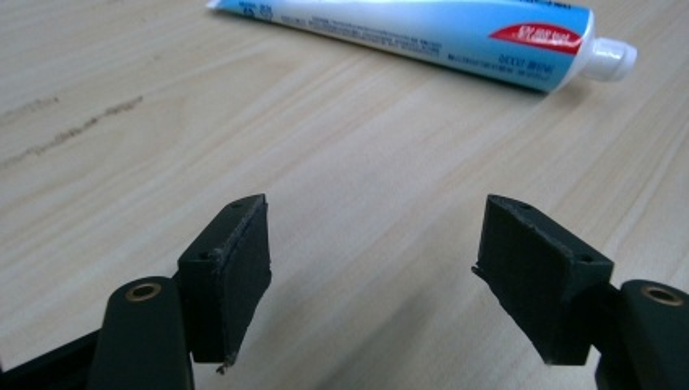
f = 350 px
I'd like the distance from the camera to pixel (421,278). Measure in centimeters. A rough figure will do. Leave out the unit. 13
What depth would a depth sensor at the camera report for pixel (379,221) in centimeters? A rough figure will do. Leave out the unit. 14
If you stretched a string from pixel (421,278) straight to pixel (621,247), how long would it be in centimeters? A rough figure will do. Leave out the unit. 8
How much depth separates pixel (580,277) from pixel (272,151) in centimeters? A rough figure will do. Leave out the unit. 8
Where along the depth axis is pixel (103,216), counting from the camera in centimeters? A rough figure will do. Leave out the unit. 13
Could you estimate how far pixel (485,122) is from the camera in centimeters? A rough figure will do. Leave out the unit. 17
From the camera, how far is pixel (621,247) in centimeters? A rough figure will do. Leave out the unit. 14
